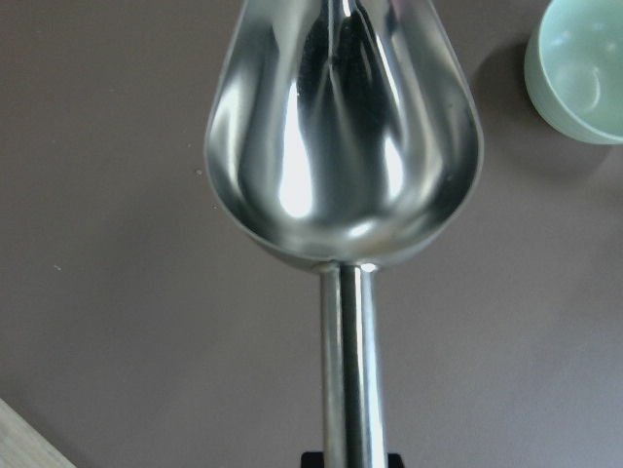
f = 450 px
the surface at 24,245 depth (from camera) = 13 in
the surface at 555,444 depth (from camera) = 13 in
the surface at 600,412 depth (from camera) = 14 in
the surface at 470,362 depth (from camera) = 14 in
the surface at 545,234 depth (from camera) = 14 in
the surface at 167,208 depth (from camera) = 13 in
